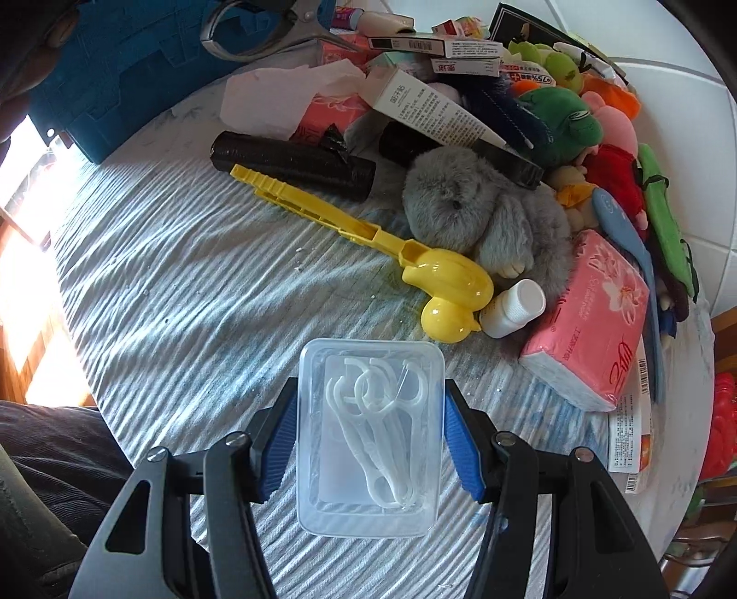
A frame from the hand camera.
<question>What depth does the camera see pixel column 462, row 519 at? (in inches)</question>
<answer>Around 5.9 inches.</answer>
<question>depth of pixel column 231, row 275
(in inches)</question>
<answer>Around 7.4 inches.</answer>
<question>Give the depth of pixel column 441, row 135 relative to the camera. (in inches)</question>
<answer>Around 7.0 inches.</answer>
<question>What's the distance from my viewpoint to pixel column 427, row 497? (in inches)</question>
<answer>Around 3.6 inches.</answer>
